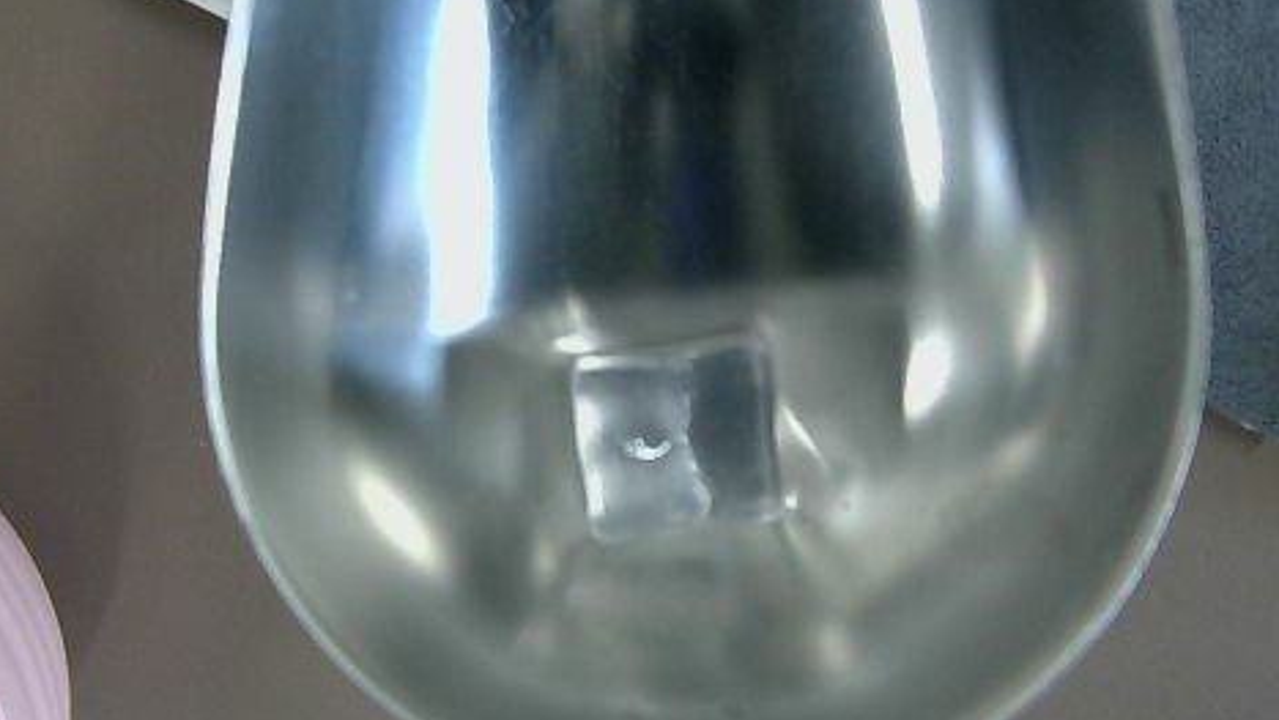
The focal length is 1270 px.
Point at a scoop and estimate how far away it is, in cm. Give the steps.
Pixel: (694, 78)
Opposite edges: (206, 380), (1203, 380)
Size in pixels = 1203 − 206 = 997 px
Actual size ≈ 11.8 cm
Distance from the camera = focal length × actual size ÷ size in pixels = 1270 × 11.8 ÷ 997 = 15.0 cm
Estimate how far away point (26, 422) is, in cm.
36.8
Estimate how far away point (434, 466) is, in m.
0.152
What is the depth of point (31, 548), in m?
0.379
